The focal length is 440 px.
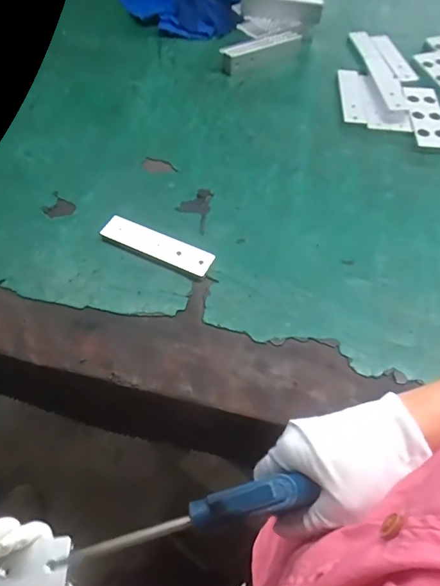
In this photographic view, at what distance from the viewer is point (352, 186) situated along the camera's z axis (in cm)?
66.7

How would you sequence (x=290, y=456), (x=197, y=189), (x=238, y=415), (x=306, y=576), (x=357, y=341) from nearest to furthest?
(x=306, y=576) < (x=290, y=456) < (x=238, y=415) < (x=357, y=341) < (x=197, y=189)

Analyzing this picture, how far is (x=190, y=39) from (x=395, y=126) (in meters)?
0.434

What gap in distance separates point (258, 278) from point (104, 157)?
322mm

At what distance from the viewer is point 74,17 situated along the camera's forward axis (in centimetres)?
92.3

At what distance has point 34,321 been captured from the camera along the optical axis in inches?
20.20

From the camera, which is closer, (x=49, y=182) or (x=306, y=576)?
(x=306, y=576)

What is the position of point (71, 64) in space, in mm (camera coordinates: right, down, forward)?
(-273, -420, 804)

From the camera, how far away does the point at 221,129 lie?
71.4cm

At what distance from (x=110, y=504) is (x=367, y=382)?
2.706ft

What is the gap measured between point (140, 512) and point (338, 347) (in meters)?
0.794

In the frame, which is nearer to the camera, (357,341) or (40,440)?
(357,341)

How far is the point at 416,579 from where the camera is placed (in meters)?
0.169

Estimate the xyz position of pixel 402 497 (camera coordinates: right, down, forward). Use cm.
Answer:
(10.3, 11.6, 24.9)

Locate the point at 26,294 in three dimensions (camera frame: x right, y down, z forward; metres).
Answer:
(-0.239, 0.003, 0.538)

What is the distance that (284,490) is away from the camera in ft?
0.878

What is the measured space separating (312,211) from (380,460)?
0.420 m

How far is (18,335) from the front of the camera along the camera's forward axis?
500mm

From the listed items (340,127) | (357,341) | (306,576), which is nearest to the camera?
(306,576)

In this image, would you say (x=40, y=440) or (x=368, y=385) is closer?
(x=368, y=385)

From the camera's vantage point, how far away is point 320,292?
22.01 inches

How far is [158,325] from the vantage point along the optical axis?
0.522m

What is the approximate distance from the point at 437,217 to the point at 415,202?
3.6 cm
